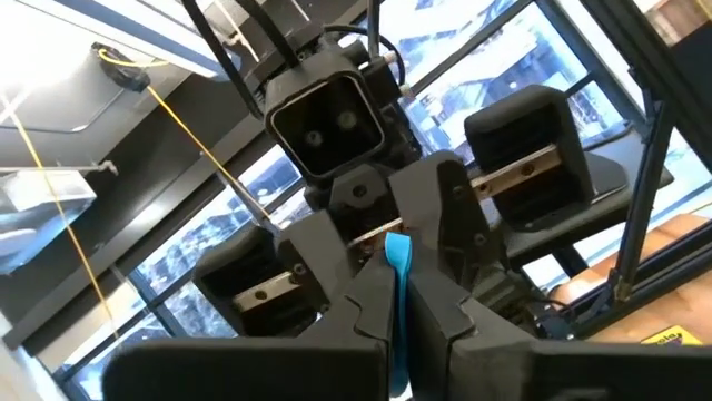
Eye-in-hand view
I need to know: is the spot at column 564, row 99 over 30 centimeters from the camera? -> No
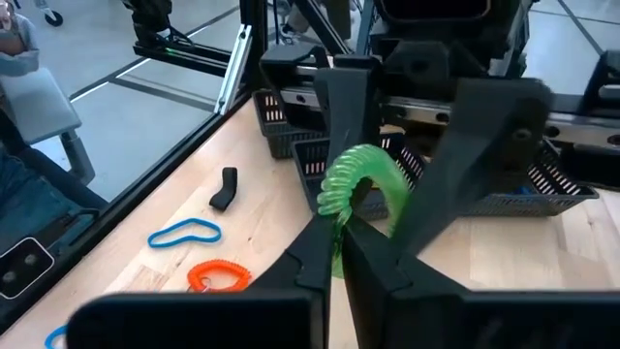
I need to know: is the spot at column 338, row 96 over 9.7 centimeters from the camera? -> Yes
